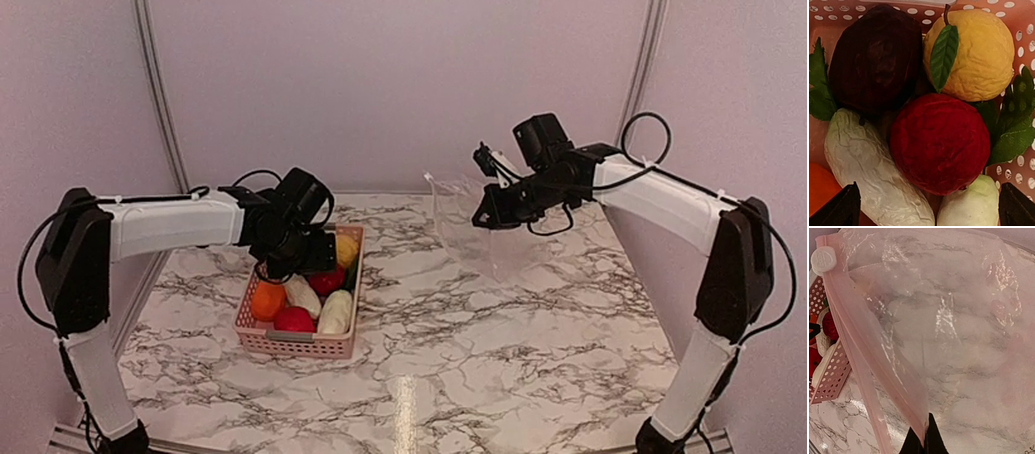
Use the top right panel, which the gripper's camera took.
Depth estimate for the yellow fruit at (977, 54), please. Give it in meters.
0.124 meters
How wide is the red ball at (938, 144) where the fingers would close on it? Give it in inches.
2.7 inches
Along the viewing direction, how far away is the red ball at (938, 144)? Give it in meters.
0.117 meters
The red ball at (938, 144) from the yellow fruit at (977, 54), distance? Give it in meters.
0.061 meters
